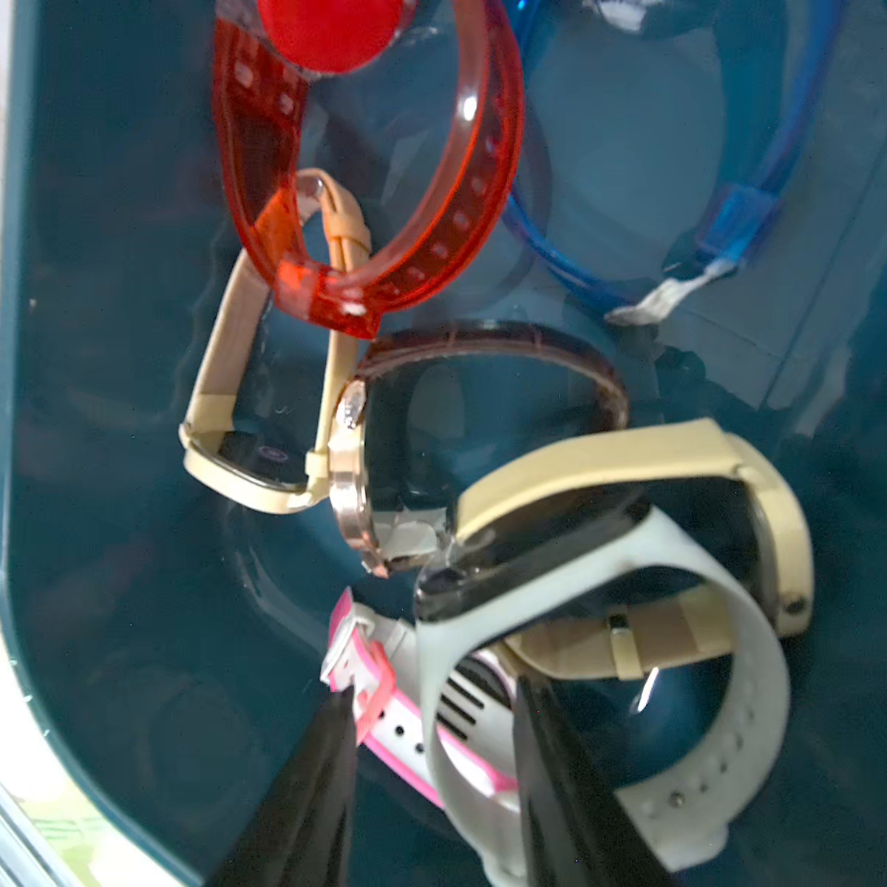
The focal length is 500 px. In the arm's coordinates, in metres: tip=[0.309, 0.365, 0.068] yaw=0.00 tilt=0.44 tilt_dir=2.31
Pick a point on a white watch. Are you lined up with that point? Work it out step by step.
White watch: at (680, 807)
Going straight down, the gripper lands at: (432, 718)
Error right in the picture ≈ 0.046 m
Error up in the picture ≈ -0.018 m
Picture right, in the arm's axes = (cos(yaw), sin(yaw)) = (cos(0.00), sin(0.00)) = (1.000, 0.000)
Picture up, in the arm's axes = (-sin(yaw), cos(yaw)) = (0.000, 1.000)
Move = error right · picture right + error up · picture up = 0.046 · (1.000, 0.000) + (-0.018) · (0.000, 1.000) = (0.046, -0.018) m
Goal = tip + move = (0.309, 0.365) + (0.046, -0.018) = (0.355, 0.347) m
Length of the move = √(0.046² + (-0.018)²) = 0.049 m
Lined up (within 0.02 m)? 0.049 ≥ 0.02, so no
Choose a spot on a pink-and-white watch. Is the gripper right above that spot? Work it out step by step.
Pink-and-white watch: at (395, 722)
Going straight down, the gripper lands at: (432, 718)
Error right in the picture ≈ -0.012 m
Error up in the picture ≈ -0.011 m
Picture right, in the arm's axes = (cos(yaw), sin(yaw)) = (cos(0.00), sin(0.00)) = (1.000, 0.000)
Picture up, in the arm's axes = (-sin(yaw), cos(yaw)) = (0.000, 1.000)
Move = error right · picture right + error up · picture up = -0.012 · (1.000, 0.000) + (-0.011) · (0.000, 1.000) = (-0.012, -0.011) m
Goal = tip + move = (0.309, 0.365) + (-0.012, -0.011) = (0.297, 0.354) m
Length of the move = √((-0.012)² + (-0.011)²) = 0.016 m
Lined up (within 0.02 m)? 0.016 < 0.02, so yes
